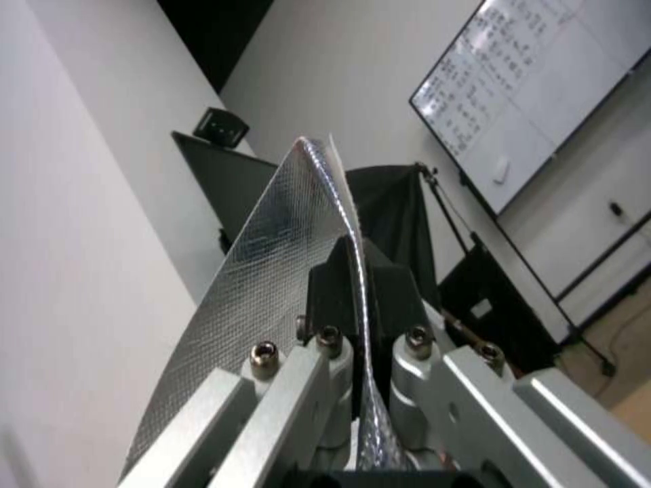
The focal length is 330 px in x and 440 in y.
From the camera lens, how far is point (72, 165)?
3.415 feet

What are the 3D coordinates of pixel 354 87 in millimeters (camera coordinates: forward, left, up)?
(2729, -226, 980)

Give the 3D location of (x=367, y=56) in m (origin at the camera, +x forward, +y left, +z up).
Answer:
(2.676, -0.327, 1.153)

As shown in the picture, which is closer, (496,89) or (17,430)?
(17,430)

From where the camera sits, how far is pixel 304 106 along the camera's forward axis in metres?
2.89

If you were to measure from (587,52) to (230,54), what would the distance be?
2.77 metres

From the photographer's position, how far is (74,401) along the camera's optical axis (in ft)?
3.65

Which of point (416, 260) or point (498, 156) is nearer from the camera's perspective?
point (416, 260)

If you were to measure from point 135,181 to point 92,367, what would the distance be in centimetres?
48.3

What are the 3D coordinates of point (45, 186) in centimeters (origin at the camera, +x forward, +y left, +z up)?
(108.8, 93.5, 14.9)

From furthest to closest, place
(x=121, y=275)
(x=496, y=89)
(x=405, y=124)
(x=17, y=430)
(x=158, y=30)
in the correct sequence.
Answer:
1. (x=405, y=124)
2. (x=496, y=89)
3. (x=158, y=30)
4. (x=17, y=430)
5. (x=121, y=275)

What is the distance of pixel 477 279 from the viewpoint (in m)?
2.52

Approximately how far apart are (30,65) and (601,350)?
10.124ft

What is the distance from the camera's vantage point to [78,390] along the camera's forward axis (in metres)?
1.10

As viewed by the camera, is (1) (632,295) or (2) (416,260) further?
(1) (632,295)

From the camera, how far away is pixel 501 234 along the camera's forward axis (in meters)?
2.46

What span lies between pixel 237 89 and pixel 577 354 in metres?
3.19

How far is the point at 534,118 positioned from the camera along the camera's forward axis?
2.14m

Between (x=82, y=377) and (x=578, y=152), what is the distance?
3.04 metres

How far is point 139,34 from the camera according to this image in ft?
5.14

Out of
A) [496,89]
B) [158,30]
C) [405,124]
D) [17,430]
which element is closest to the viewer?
[17,430]

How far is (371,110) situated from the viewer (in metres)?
2.69

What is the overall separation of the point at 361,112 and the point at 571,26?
4.714 feet
